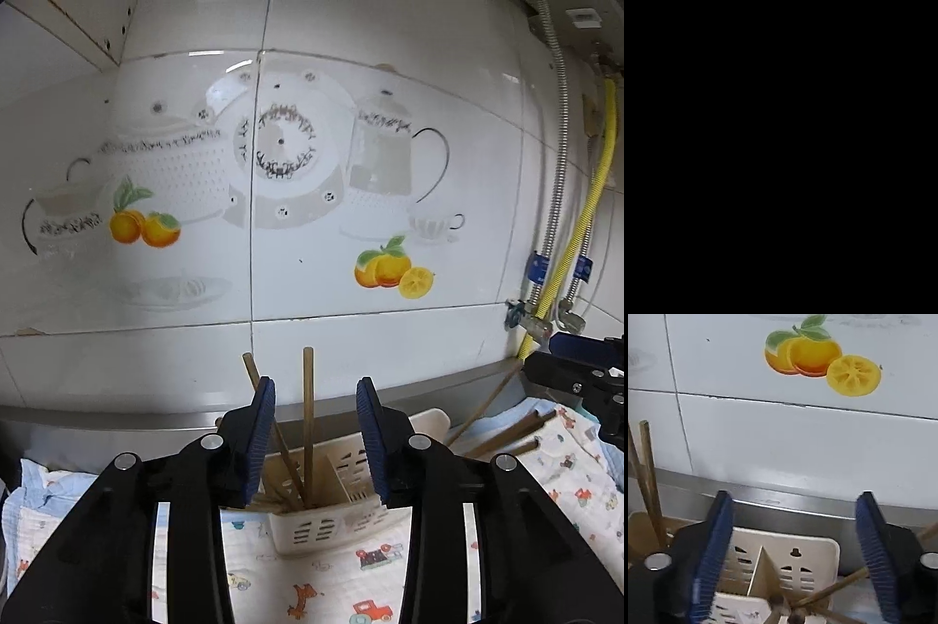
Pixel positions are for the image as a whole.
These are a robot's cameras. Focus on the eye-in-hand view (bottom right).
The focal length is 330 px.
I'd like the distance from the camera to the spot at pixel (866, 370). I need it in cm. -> 25.6 centimetres
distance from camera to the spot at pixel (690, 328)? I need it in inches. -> 10.6 inches
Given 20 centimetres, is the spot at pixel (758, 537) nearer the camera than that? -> No
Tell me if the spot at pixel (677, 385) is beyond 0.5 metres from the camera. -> No
